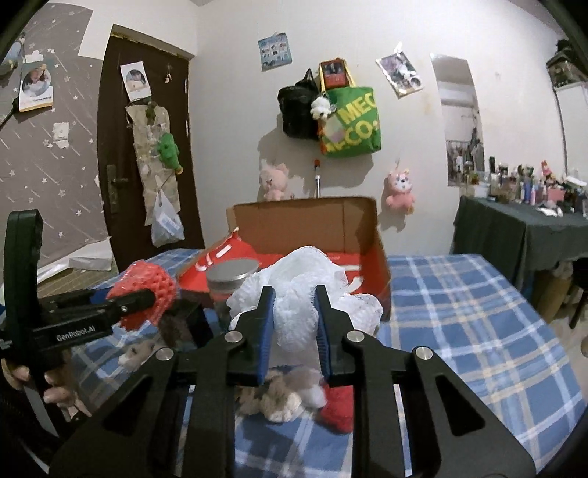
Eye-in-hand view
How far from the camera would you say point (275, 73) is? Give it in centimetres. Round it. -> 121 centimetres, roughly.
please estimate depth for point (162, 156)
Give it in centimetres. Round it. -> That's 119 centimetres.
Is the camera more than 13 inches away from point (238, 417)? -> no
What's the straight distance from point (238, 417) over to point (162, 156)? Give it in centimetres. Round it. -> Roughly 144 centimetres in a straight line.
